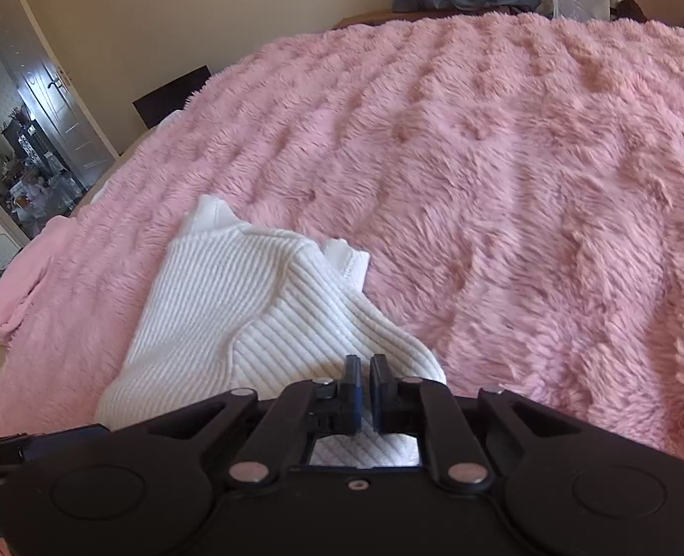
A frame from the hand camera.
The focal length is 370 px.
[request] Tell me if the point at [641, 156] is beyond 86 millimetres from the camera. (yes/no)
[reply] yes
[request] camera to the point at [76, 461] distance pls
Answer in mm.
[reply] The point at [76, 461] has a depth from the camera of 48 millimetres.
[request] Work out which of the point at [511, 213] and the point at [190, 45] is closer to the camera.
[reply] When the point at [511, 213] and the point at [190, 45] are compared by distance to the camera, the closer is the point at [511, 213].
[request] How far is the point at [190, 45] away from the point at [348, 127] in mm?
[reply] The 3D distance between the point at [190, 45] and the point at [348, 127] comes to 1835 millimetres.
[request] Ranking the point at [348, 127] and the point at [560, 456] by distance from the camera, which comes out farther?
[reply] Checking the point at [348, 127] against the point at [560, 456], the farther from the camera turns out to be the point at [348, 127].
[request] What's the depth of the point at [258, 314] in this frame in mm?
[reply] The range from the camera to the point at [258, 314] is 202 millimetres.
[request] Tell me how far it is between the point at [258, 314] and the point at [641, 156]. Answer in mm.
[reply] From the point at [258, 314] to the point at [641, 156] it is 289 millimetres.
